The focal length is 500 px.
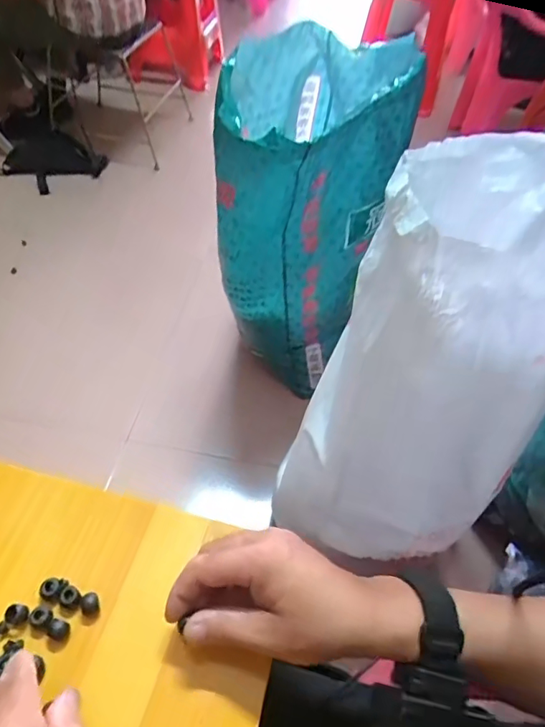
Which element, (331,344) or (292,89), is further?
(331,344)

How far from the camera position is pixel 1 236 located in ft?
4.528

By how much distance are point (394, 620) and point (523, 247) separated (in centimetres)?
47.7

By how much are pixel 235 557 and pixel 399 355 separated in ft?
0.689

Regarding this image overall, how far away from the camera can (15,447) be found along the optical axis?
3.561 ft

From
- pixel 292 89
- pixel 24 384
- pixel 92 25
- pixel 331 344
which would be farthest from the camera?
pixel 92 25

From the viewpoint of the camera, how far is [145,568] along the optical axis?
38.6 cm

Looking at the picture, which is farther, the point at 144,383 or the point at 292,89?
the point at 144,383

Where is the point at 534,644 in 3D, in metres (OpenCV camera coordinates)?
(0.164, 0.177, 0.313)

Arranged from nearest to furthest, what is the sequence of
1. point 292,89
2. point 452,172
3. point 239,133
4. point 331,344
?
point 452,172
point 239,133
point 292,89
point 331,344

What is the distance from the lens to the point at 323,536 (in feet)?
2.325

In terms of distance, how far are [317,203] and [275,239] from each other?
89mm

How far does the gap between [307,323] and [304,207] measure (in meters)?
0.260

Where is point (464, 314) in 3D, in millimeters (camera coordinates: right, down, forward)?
(144, -37, 375)

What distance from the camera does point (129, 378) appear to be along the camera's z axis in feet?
3.761

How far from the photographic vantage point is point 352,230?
87.0 centimetres

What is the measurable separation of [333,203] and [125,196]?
0.975 m

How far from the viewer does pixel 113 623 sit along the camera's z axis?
364 mm

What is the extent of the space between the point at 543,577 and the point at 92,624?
0.723m

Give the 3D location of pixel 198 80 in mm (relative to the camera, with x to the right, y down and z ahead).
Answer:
(-318, -1224, 2157)

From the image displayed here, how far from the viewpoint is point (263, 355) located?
1.053 meters

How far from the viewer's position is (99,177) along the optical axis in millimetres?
1590
